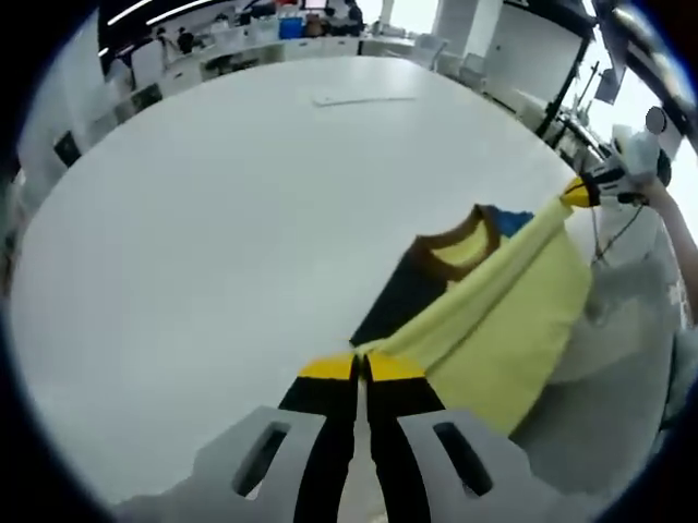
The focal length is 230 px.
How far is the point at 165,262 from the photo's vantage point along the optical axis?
0.630 feet

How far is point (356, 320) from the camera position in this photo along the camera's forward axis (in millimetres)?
190

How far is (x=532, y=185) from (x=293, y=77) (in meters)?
0.700

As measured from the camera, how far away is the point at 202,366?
0.487 feet

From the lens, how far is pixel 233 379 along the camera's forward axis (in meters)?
0.149

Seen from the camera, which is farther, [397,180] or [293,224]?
[397,180]

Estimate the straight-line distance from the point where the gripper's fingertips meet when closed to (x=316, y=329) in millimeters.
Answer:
66

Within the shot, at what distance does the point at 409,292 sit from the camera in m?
0.205

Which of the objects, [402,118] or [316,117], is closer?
[316,117]

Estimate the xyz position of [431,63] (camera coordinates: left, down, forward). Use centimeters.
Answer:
(-76.6, -201.6, 170.5)

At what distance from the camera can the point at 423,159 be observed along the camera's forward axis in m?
0.329

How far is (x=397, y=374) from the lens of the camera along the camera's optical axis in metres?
0.088

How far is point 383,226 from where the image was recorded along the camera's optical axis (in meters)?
0.247

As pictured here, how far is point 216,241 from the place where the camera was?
0.703ft

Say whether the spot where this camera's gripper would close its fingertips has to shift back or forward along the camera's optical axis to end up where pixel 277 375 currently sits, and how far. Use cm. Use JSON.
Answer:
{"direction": "forward", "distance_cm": 3.3}

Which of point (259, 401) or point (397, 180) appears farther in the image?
point (397, 180)

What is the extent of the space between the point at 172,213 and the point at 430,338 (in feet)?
1.054

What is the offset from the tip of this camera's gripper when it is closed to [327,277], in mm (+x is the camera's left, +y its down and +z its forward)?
(25, -31, 84)

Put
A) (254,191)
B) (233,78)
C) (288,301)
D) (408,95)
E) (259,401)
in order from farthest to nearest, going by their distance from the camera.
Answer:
(233,78)
(408,95)
(254,191)
(288,301)
(259,401)

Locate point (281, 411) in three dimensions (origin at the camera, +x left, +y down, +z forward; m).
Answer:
(0.025, 0.051, 0.061)

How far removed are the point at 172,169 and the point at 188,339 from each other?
0.293 m

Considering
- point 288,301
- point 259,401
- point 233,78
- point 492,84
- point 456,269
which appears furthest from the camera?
point 492,84

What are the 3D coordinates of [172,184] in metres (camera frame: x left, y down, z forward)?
(0.280, -0.108, 0.254)

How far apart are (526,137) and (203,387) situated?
0.913m

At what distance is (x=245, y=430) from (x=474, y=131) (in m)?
0.606

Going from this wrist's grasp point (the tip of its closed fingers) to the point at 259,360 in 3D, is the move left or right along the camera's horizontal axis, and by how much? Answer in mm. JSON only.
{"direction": "left", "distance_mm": 78}

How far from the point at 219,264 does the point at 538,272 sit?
0.364m
